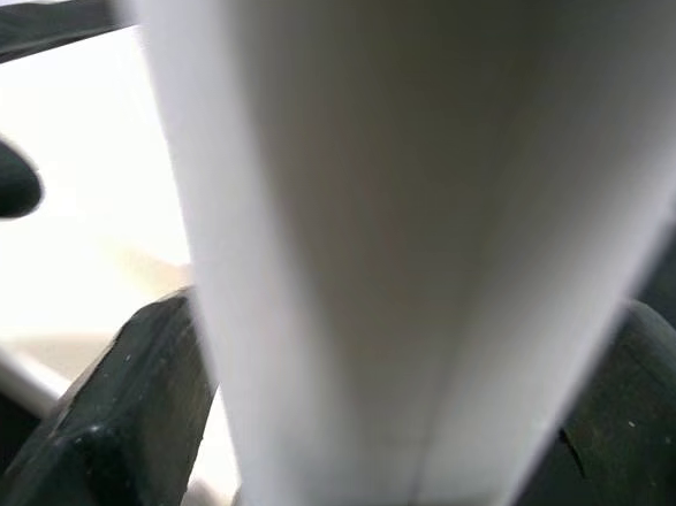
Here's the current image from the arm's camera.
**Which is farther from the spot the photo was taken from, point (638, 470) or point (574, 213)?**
point (574, 213)

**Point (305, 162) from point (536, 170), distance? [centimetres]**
4.0

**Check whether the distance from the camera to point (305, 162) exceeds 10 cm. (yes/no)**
No

